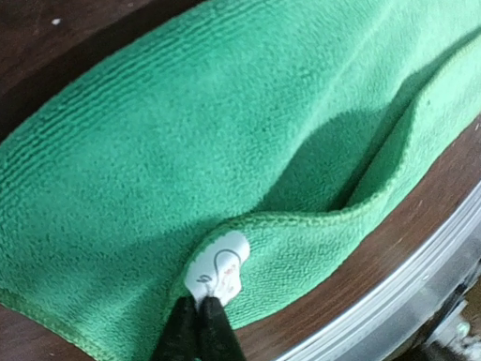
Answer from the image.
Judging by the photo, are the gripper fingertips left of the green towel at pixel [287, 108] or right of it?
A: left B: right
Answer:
A
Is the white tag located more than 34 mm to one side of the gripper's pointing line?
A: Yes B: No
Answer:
B
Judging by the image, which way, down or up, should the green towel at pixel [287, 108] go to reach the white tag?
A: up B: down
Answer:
B
